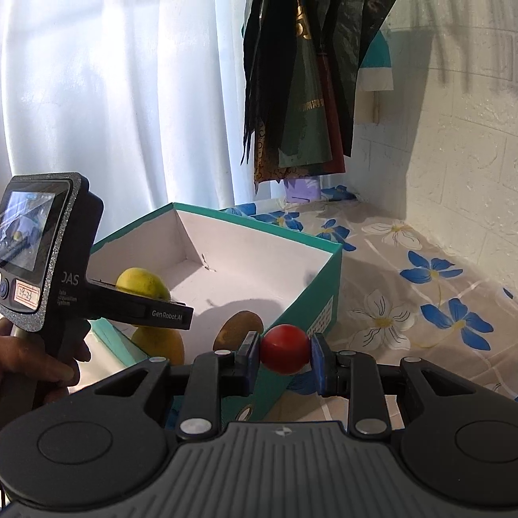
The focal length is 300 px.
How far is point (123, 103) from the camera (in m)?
0.467
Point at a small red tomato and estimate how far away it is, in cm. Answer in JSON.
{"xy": [285, 349], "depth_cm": 12.1}
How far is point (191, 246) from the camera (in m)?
0.477
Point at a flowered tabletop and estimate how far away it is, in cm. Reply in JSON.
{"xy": [439, 294], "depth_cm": 38.9}
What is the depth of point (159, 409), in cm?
7.1
